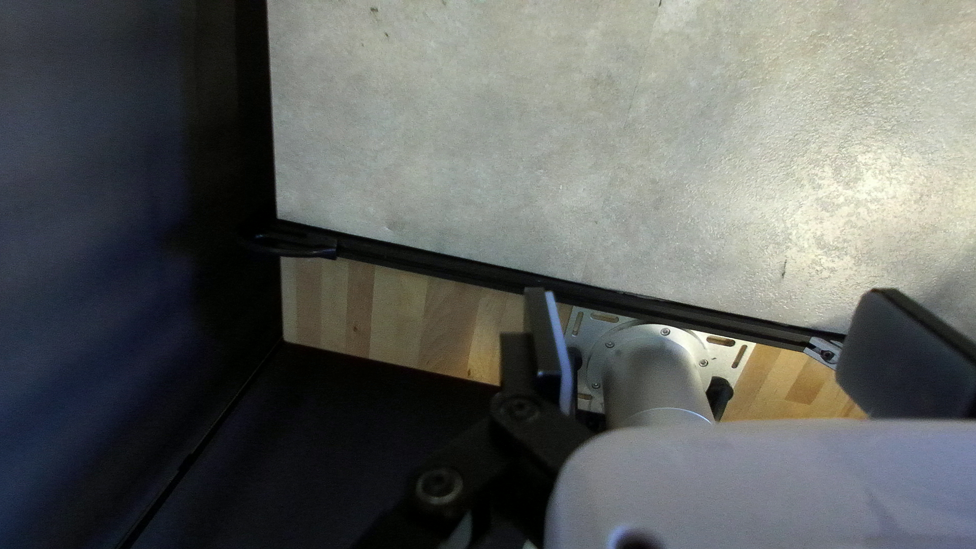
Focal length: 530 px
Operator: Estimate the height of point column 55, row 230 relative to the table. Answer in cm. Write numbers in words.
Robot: ten centimetres
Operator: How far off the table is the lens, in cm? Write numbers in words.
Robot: forty-six centimetres
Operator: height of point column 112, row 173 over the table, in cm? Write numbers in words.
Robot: four centimetres
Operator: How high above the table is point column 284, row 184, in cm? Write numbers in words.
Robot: zero centimetres
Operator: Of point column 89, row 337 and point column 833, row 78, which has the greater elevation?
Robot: point column 89, row 337
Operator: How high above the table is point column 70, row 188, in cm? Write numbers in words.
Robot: eight centimetres
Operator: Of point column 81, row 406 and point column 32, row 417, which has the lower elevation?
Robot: point column 81, row 406
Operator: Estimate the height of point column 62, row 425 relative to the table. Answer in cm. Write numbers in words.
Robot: fourteen centimetres
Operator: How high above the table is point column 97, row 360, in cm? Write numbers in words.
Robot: nine centimetres
